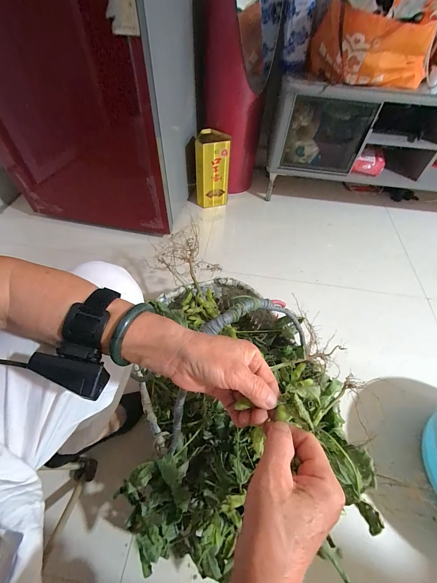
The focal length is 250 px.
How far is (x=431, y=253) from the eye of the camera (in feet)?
3.599

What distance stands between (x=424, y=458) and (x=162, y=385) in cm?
61.8

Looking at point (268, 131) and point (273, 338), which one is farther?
point (268, 131)

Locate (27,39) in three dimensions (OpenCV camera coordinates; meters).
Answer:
(-0.485, -0.638, 0.633)

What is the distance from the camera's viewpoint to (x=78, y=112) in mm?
824

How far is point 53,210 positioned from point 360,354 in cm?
126.6

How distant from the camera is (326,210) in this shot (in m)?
1.153

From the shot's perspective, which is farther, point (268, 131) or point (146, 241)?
point (268, 131)

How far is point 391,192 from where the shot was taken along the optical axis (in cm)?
130.6

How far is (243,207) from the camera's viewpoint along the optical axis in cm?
122.5

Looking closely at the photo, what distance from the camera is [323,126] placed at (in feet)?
3.333

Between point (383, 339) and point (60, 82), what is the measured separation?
1.264m

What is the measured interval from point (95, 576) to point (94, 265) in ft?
1.889

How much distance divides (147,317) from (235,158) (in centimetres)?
112.1

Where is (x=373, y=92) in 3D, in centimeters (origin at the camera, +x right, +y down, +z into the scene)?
(52.6, -67.8, 86.6)

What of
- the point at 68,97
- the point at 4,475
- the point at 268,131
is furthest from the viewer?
the point at 268,131

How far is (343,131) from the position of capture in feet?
3.383

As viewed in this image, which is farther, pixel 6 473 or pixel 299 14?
pixel 299 14

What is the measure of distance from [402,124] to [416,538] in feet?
4.076

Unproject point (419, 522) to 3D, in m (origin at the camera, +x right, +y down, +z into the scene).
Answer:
(0.421, 0.484, 0.536)

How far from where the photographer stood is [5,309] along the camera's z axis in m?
0.239

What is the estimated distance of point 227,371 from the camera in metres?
0.232

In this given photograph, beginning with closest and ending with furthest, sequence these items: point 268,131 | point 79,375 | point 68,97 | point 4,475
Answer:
point 79,375
point 4,475
point 68,97
point 268,131
